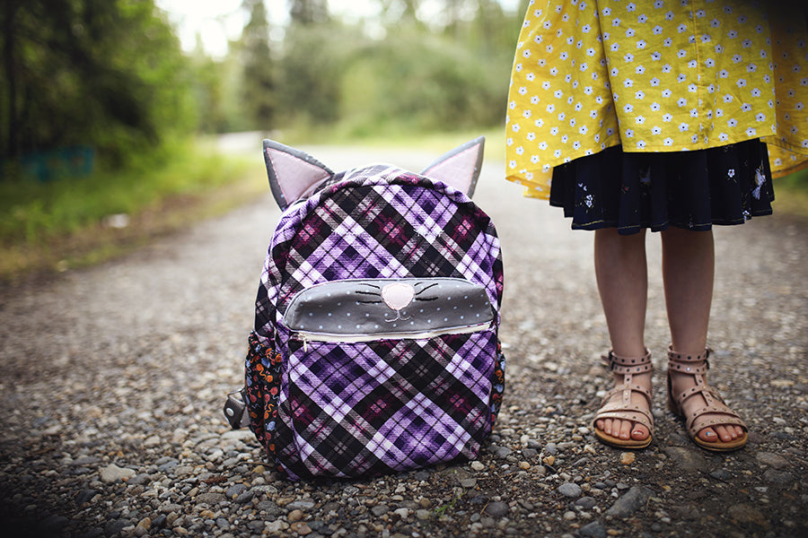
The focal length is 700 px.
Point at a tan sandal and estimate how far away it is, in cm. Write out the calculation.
Location: (708, 396)
Edge pixels: (671, 346), (728, 450)
Apparent size = √((728 − 671)² + (450 − 346)²) = 119 px
True size ≈ 15.1 cm
Distance from the camera = focal length × true size ÷ apparent size = 700 × 15.1 ÷ 119 = 88.8 cm
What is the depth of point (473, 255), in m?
0.824
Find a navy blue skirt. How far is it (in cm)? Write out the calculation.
Location: (664, 187)
Edge pixels: (551, 195), (770, 182)
Apparent size = √((770 − 551)² + (195 − 182)²) = 219 px
True size ≈ 25.8 cm
Distance from the camera = focal length × true size ÷ apparent size = 700 × 25.8 ÷ 219 = 82.5 cm
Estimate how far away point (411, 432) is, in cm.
81.6
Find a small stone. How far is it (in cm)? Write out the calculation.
Location: (630, 501)
Edge pixels: (607, 515), (650, 490)
Apparent size = √((650 − 607)² + (515 − 490)²) = 50 px
True size ≈ 5.5 cm
Distance from the camera = focal length × true size ÷ apparent size = 700 × 5.5 ÷ 50 = 77.0 cm
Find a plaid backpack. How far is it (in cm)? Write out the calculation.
Location: (375, 318)
Edge pixels: (351, 474), (397, 168)
Apparent size = √((397 − 351)² + (474 − 168)²) = 309 px
True size ≈ 35.6 cm
Distance from the camera = focal length × true size ÷ apparent size = 700 × 35.6 ÷ 309 = 80.6 cm
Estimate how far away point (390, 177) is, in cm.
80.8
